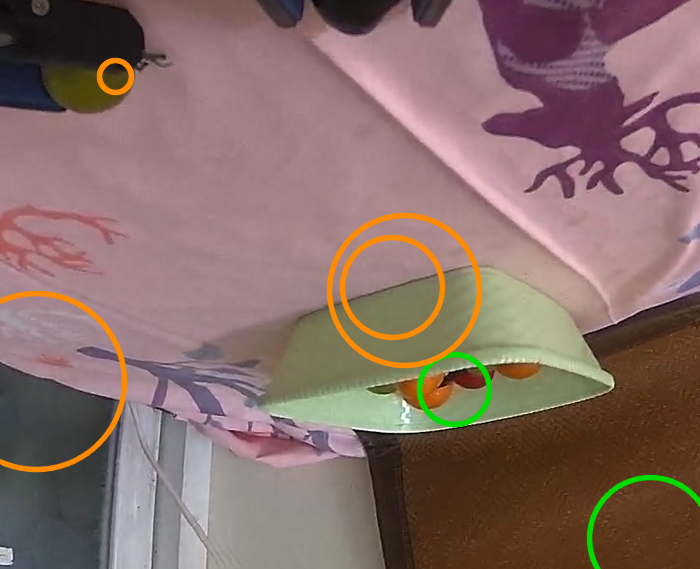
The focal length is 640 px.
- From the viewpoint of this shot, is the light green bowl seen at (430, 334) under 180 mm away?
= no
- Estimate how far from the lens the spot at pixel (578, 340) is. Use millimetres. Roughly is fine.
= 362
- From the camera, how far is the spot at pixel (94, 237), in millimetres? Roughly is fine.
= 285
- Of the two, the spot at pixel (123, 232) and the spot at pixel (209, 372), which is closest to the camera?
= spot at pixel (123, 232)
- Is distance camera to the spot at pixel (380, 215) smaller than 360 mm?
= yes
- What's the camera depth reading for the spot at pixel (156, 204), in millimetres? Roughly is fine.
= 256
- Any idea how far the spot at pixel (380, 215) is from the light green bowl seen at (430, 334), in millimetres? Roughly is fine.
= 68
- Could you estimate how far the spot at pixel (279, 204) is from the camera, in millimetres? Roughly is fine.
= 256
